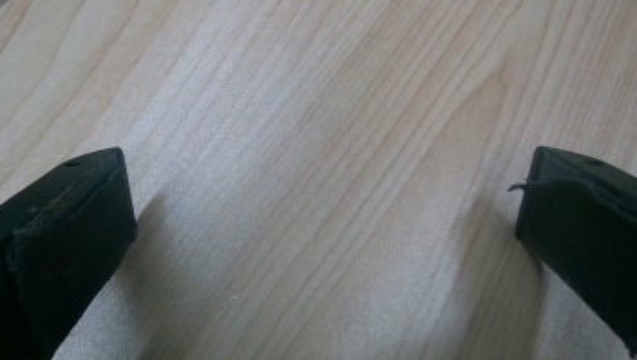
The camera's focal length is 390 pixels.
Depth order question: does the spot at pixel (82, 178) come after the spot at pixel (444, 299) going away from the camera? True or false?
false

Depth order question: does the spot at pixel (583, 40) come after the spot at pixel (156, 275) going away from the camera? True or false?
true

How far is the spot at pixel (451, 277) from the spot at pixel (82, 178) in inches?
3.3

